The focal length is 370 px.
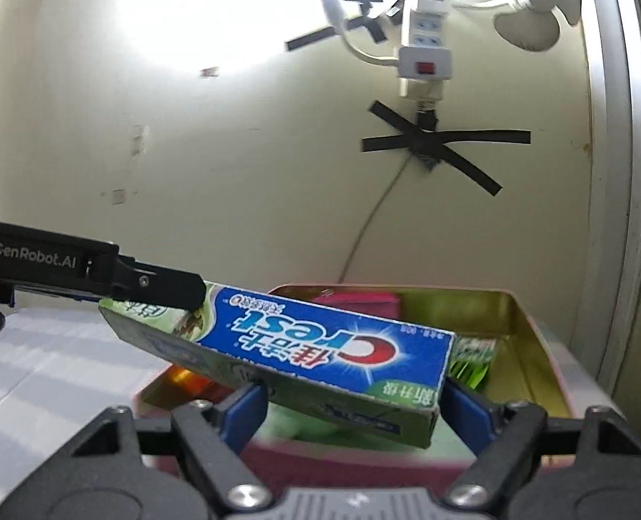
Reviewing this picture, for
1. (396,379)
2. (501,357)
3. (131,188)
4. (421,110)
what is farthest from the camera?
(131,188)

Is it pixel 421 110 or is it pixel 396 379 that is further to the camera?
pixel 421 110

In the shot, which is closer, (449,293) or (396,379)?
(396,379)

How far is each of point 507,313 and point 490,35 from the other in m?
0.348

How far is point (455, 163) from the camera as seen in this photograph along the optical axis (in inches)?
17.23

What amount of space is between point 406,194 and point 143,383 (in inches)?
15.35

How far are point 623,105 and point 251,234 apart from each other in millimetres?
551

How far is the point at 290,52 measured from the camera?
1.481 ft

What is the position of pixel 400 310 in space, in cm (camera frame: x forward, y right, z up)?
(40.8, 8.9, -5.6)

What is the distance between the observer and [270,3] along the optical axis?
1.437 feet

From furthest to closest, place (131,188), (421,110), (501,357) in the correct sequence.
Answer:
(131,188) > (421,110) > (501,357)

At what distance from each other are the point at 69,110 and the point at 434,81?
0.611m

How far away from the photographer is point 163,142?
0.537m

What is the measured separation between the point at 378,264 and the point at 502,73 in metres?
0.307

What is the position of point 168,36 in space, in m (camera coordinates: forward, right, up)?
(0.477, -0.244, 0.356)

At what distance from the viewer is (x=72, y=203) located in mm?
574

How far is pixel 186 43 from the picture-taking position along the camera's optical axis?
1.580ft

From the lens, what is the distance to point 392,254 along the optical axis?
488 mm

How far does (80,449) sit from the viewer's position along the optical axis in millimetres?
64

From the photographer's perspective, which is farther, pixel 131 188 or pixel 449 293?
pixel 131 188

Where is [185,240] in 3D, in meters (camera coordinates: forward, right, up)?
(0.555, -0.210, 0.034)

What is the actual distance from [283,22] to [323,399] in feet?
1.646

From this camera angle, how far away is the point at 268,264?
53.0 centimetres
